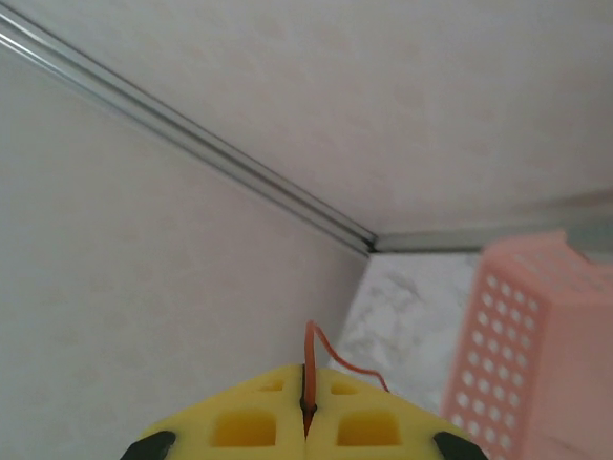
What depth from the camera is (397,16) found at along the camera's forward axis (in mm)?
234

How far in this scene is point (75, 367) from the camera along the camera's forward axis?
0.47 m

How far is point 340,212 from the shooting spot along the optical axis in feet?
2.03

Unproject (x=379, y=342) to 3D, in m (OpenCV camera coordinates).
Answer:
(0.087, 0.135, 0.494)

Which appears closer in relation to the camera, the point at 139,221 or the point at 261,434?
the point at 261,434

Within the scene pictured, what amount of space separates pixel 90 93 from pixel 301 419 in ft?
1.73

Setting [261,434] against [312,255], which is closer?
[261,434]

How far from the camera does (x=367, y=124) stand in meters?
0.35

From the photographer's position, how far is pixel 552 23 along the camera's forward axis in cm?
20.2

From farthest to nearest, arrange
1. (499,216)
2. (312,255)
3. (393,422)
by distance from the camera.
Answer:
(312,255), (499,216), (393,422)

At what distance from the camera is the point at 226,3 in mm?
280

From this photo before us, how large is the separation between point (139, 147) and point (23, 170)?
0.13 meters

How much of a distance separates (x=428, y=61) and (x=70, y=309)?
454mm

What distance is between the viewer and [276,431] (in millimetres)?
66

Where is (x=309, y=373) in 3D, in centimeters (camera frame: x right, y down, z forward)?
(0.1, 2.9, 8.4)

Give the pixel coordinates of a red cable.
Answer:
[311, 368]

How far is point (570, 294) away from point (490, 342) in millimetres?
72

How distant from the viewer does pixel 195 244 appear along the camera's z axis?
1.794ft
